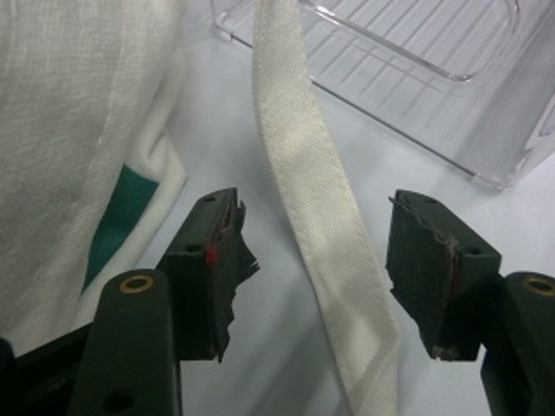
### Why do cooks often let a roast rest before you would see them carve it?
Resting helps the meat hold on to its juices, so less runs out when it's carved.

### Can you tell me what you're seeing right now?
I see an off-white strap between my two dark gripper fingers, with light fabric bearing a green patch to the left and a clear ribbed plastic container at the top right, all over a white surface.

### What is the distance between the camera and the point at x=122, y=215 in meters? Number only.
0.117

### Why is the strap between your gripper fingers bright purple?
The strap between my fingers isn't purple; it's a cream or off-white colour.

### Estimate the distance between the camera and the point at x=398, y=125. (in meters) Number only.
0.161

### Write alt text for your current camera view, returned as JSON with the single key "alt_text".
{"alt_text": "A cream fabric strap hangs between two dark, worn gripper fingers, with pale cloth on the left and a clear plastic container behind."}

